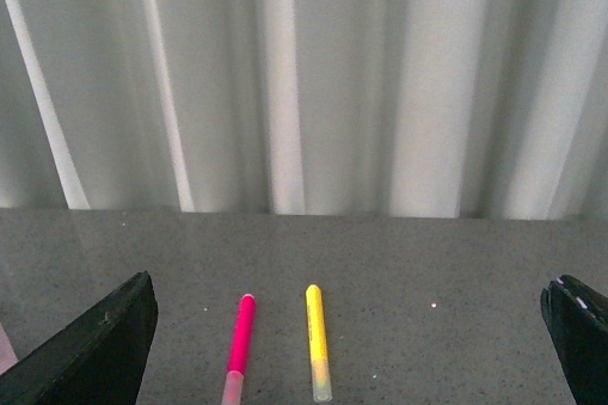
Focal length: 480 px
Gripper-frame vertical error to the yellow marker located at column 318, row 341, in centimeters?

down: 28.1 centimeters

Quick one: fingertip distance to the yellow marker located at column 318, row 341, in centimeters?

36.6 centimeters

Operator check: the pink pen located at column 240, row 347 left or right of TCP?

left

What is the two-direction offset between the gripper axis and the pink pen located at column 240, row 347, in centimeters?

left: 6.7 centimeters / down: 28.1 centimeters

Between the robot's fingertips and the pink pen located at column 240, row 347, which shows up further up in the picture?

the robot's fingertips

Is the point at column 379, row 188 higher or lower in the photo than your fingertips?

higher

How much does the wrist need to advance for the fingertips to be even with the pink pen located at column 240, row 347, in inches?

8.9 inches

